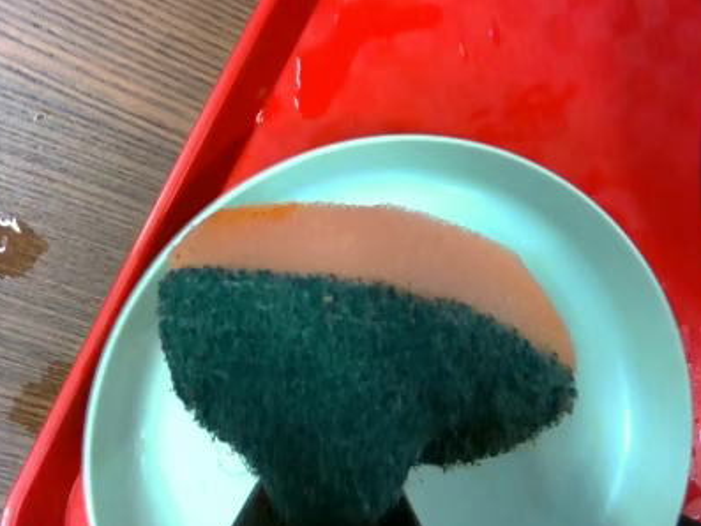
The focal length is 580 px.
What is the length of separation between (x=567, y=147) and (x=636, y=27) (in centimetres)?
4.9

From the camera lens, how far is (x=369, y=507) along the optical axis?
6.9 cm

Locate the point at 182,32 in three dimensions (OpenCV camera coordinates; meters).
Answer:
(-0.051, -0.070, 0.175)

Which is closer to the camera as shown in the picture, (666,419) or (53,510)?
(53,510)

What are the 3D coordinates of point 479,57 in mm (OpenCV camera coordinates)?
(42, -68, 192)

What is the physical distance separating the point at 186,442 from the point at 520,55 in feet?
0.546

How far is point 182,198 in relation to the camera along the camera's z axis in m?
0.163

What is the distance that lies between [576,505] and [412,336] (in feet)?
0.553

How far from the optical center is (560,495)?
0.655 ft

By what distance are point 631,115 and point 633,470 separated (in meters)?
0.124

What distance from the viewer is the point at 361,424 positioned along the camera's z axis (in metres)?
0.068

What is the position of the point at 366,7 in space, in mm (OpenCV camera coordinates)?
(5, -81, 184)

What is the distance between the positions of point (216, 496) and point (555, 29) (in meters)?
0.191

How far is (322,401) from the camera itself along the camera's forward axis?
0.068 metres

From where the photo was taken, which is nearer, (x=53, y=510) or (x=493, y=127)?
(x=53, y=510)

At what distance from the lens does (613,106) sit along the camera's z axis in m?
0.202

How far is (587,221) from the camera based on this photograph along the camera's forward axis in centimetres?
18.3

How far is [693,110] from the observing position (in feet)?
0.683

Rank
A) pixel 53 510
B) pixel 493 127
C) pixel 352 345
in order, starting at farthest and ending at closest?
pixel 493 127, pixel 53 510, pixel 352 345

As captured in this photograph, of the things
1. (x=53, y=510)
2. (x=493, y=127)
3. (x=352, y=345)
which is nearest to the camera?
(x=352, y=345)

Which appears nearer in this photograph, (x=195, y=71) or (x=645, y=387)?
(x=195, y=71)

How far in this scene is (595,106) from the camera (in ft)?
0.658

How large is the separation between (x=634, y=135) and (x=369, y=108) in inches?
3.75
